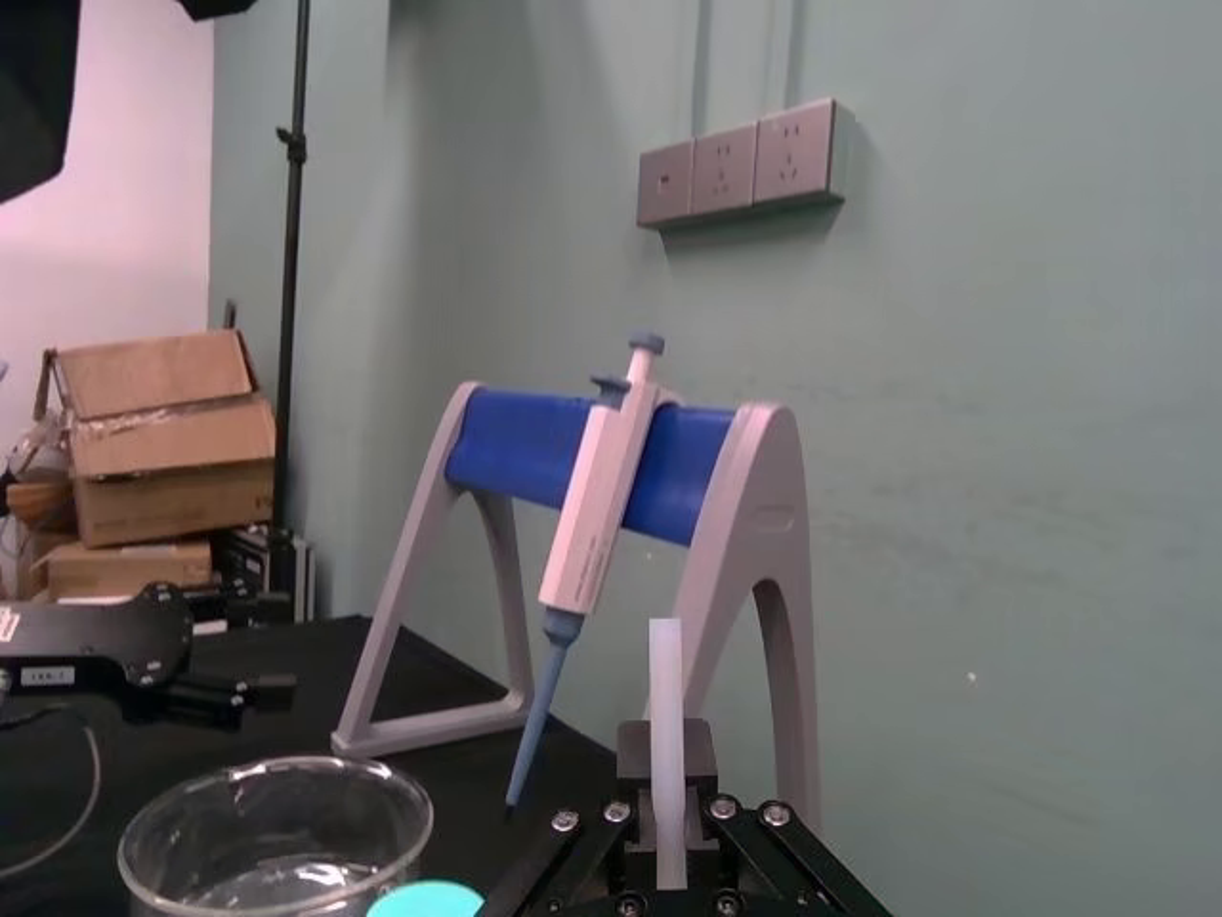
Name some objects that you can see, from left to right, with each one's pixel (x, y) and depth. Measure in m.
cardboard box: [31, 577]; 1.662 m
cardboard box: [75, 570]; 1.550 m
cardboard box: [174, 436]; 1.649 m
black light stand: [281, 543]; 1.150 m
glass beaker: [308, 835]; 0.281 m
white pipette: [610, 453]; 0.372 m
power outlet: [665, 174]; 0.864 m
power outlet: [724, 165]; 0.801 m
blue pipette stand: [728, 488]; 0.331 m
power outlet: [797, 157]; 0.734 m

